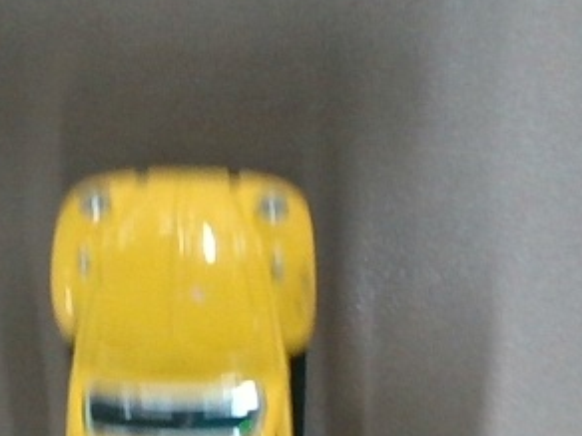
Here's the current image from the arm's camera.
closer one (pixel 150,219, pixel 549,397): pixel 150,219
more remote of pixel 313,84 and pixel 78,339: pixel 313,84
more distant of pixel 106,345 / pixel 188,162: pixel 188,162
est. distance pixel 150,219 to pixel 106,345: 2.1 centimeters
viewer distance to pixel 182,86: 14.4 centimeters
